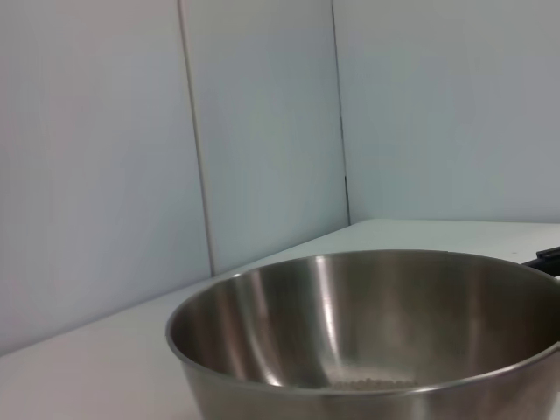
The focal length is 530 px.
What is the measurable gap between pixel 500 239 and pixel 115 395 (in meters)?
0.569

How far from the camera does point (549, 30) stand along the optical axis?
75.9 cm

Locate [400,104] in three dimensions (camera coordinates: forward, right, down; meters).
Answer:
(0.924, 0.218, -0.186)

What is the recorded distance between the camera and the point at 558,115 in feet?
2.546

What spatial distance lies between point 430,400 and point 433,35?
2.535 feet

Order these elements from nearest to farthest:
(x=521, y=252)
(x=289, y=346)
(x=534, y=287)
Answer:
(x=534, y=287), (x=289, y=346), (x=521, y=252)

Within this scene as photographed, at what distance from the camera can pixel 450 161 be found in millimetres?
891

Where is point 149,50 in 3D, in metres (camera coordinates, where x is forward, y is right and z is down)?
(0.660, -0.154, -0.199)

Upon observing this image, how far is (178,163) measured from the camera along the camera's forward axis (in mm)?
703

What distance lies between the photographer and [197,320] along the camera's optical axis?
0.338 metres

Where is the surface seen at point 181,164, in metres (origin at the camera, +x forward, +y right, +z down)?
(0.708, -0.123, -0.064)

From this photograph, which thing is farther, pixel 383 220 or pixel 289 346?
pixel 383 220

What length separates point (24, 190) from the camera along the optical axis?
1.817 ft

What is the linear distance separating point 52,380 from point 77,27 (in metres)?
0.369

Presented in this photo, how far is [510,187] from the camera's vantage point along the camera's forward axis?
33.12 inches

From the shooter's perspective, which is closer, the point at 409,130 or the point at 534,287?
the point at 534,287

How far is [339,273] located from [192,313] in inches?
4.97

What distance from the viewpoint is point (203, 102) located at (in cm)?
73.2

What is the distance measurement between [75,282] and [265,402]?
440 mm

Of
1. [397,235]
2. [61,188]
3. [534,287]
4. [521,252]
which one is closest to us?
[534,287]

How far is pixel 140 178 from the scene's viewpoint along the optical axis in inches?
25.93

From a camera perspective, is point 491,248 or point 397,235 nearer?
point 491,248

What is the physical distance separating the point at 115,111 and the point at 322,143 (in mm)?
428
